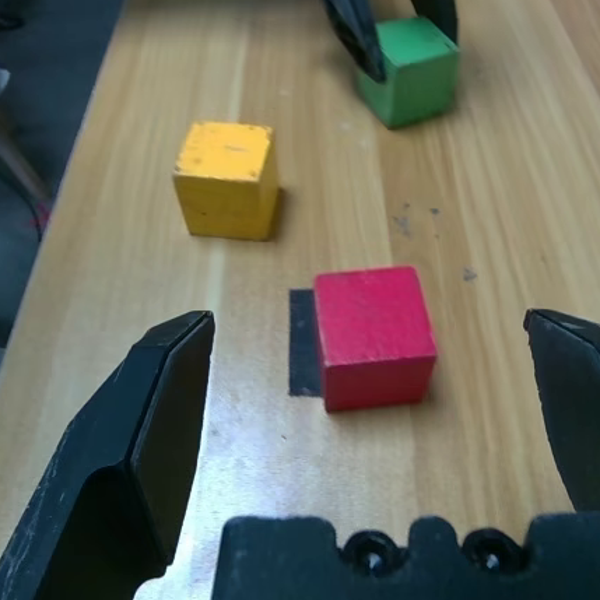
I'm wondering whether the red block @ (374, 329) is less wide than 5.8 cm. yes
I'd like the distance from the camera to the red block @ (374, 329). 19.4 cm
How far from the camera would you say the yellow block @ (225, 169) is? 24.4 cm
